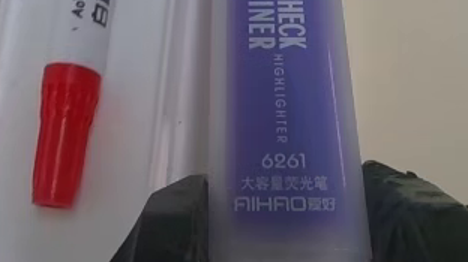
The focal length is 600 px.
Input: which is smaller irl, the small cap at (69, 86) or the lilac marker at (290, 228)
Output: small cap
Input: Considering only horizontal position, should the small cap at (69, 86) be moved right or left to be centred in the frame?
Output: right
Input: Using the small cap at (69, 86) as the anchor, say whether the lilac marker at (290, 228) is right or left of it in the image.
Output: right
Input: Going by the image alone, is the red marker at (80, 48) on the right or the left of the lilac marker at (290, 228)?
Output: left
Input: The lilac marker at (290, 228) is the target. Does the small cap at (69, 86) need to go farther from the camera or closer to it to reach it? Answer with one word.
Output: closer
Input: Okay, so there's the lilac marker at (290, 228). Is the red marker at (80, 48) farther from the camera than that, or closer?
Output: farther
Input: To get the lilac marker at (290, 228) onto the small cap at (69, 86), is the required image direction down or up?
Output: up
